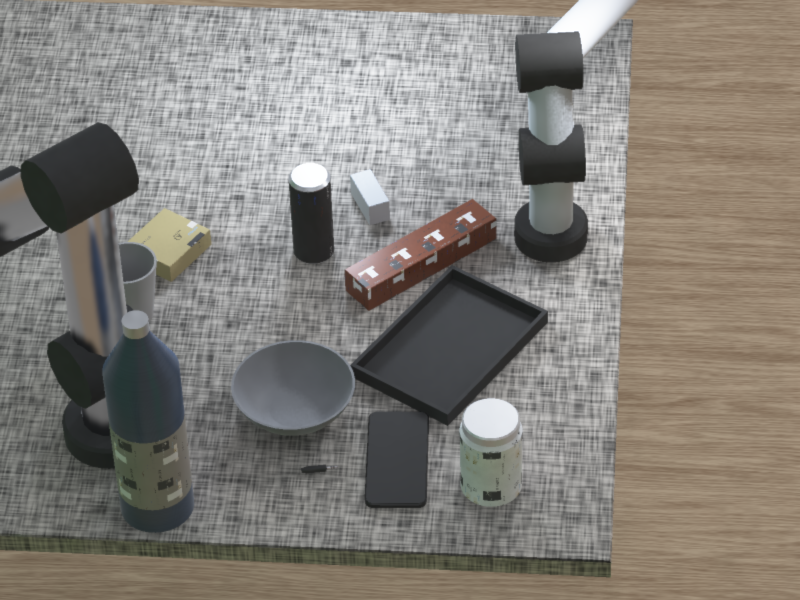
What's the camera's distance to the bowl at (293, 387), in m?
3.73 meters.
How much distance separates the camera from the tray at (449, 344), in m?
3.78 meters.
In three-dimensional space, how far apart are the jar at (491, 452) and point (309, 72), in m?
0.85 meters.
